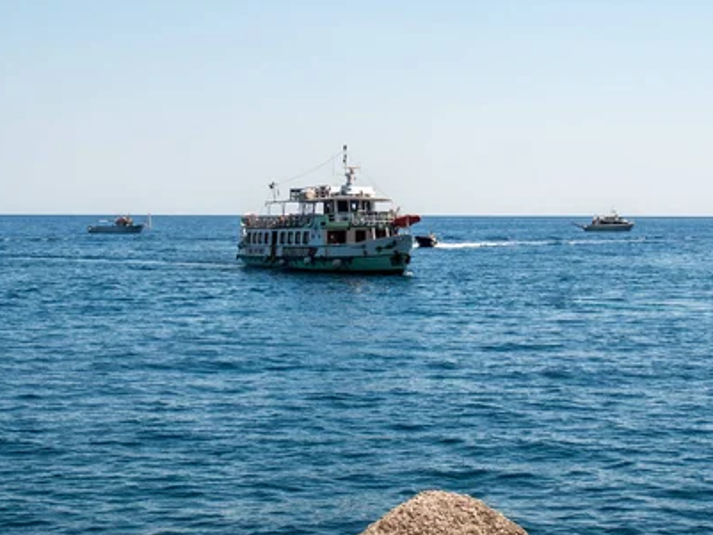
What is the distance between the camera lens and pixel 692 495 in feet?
84.9

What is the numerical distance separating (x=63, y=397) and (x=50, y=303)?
140 ft

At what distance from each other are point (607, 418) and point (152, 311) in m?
45.2

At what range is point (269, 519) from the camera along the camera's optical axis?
23694 millimetres

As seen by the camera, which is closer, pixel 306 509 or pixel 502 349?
pixel 306 509

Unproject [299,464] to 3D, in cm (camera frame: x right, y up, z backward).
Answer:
(-152, -528, -2890)

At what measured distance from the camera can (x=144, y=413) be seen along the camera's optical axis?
36590 millimetres

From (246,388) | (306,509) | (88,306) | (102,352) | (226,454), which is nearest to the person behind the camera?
(306,509)

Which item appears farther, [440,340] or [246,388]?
[440,340]

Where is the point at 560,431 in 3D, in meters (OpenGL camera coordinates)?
(6.39, -5.12, -33.49)

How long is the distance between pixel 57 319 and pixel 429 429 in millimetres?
41341

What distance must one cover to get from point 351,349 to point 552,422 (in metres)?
21.4

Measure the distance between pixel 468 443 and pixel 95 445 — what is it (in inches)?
426

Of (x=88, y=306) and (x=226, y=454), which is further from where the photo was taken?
(x=88, y=306)

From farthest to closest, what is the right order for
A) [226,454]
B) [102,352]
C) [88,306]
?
[88,306] > [102,352] > [226,454]

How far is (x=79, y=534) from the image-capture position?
22917 millimetres

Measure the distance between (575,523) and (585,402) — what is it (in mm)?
15834

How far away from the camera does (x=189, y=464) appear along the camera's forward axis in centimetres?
2892

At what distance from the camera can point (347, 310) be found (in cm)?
7518

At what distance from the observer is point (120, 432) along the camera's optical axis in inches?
1303

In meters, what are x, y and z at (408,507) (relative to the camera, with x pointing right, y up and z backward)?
(0.45, -2.09, -9.38)

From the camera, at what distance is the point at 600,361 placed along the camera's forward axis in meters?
49.8

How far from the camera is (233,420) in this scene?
35254mm
